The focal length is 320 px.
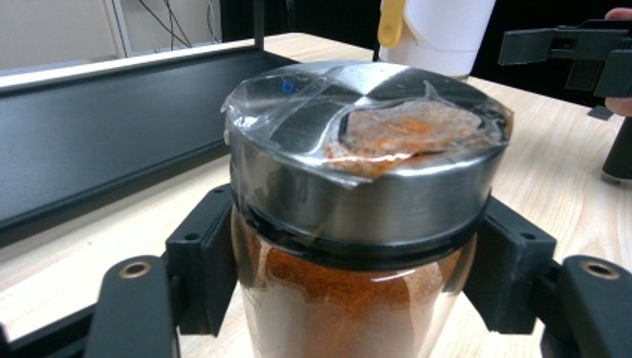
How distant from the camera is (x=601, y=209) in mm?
246

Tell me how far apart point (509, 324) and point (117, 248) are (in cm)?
18.8

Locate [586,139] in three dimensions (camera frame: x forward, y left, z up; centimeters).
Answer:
(35.1, -29.6, 4.4)

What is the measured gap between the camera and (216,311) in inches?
3.01

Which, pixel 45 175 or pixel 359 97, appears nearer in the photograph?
pixel 359 97

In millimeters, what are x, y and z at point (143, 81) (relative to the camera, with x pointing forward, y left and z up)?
(356, 190, 109)

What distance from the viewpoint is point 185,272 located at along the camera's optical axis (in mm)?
70

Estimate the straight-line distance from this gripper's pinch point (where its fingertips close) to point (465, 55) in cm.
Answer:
13.5

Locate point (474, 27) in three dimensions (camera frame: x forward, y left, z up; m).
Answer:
(0.179, -0.088, 0.085)

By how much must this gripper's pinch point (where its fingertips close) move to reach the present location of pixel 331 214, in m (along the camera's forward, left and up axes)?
(-0.063, 0.007, 0.002)

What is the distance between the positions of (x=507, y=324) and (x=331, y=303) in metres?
0.044

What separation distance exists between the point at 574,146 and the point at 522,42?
0.148m

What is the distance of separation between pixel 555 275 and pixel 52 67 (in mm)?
1696

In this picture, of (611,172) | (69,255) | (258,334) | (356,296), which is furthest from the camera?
(611,172)

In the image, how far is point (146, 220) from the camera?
0.654ft

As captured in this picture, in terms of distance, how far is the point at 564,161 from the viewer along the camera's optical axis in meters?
0.304

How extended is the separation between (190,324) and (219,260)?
0.051ft

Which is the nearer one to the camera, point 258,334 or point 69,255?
point 258,334

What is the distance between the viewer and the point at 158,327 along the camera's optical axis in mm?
51

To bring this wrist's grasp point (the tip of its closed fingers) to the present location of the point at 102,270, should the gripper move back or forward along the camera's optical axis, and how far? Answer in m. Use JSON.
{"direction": "forward", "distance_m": 0.054}

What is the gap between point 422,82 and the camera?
0.075 meters

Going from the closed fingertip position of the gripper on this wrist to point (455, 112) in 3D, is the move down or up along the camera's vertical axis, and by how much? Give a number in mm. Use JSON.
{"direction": "up", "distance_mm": 20}

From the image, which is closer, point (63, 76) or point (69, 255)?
point (69, 255)

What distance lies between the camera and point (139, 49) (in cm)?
149.1

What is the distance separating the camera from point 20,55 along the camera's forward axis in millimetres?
1184

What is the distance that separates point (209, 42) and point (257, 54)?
146.9cm

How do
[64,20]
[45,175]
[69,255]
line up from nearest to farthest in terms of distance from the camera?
[69,255] < [45,175] < [64,20]
